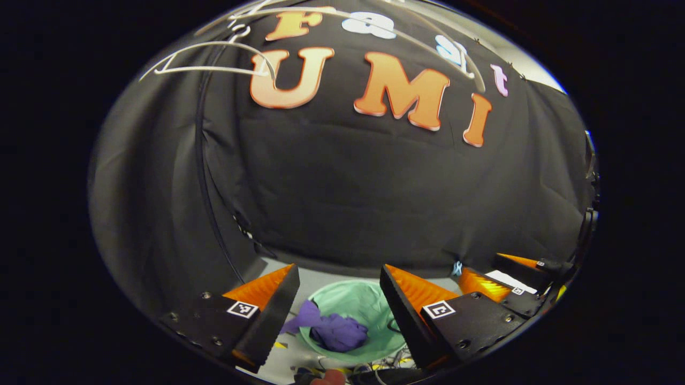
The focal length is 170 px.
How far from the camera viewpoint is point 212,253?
62.2 cm

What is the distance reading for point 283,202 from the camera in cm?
70.9

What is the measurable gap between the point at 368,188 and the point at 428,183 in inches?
10.24

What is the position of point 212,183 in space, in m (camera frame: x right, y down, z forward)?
(-0.594, -0.061, 0.622)

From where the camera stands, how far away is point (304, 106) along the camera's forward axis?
0.48 meters

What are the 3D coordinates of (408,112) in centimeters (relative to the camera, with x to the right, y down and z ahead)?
(21.6, -30.5, 46.0)

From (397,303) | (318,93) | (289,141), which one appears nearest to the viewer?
(397,303)

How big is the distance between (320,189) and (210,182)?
520 mm

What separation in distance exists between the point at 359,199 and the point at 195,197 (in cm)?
69.7

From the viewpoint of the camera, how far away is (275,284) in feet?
0.35

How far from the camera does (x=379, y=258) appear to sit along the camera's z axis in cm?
90.9

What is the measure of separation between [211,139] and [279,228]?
1.928 feet

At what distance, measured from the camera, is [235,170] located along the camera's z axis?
65.5 cm

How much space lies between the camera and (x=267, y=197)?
70.8 centimetres

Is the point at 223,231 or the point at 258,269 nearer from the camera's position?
the point at 223,231

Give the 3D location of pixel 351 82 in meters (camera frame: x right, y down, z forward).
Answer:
(0.031, -0.400, 0.425)

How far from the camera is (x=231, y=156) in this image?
613 millimetres

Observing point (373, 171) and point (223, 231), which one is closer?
point (373, 171)

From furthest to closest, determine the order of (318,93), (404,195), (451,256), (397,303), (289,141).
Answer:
(451,256), (404,195), (289,141), (318,93), (397,303)

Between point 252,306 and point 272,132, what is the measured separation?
0.61 meters

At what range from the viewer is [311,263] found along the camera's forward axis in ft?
3.22

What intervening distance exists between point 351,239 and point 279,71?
2.838 feet
